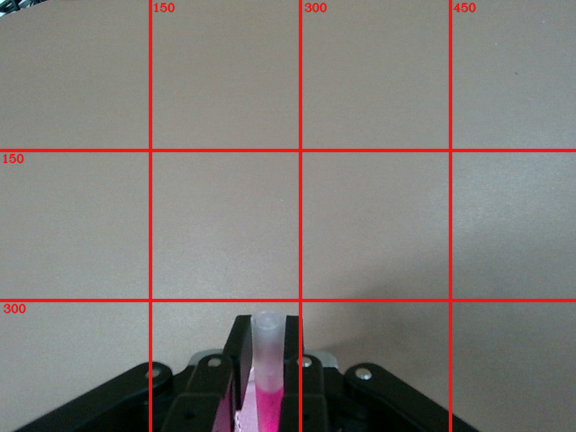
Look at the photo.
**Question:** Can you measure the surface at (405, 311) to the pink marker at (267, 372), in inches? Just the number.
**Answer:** 6.2

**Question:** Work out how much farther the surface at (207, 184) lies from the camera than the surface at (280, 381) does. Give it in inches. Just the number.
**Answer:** 6.0

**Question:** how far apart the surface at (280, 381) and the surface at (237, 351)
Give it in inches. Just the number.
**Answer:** 1.6

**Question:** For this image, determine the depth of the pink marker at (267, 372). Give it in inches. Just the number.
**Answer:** 6.2

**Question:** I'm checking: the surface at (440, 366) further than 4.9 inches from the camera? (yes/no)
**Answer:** Yes.

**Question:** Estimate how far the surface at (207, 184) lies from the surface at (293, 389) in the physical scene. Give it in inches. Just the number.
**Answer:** 9.4

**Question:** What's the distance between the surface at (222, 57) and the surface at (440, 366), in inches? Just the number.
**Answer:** 13.1

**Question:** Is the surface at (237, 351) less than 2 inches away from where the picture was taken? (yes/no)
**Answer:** No.

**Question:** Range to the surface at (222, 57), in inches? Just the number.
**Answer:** 13.2

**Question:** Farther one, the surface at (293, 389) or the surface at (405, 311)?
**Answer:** surface at (405, 311)

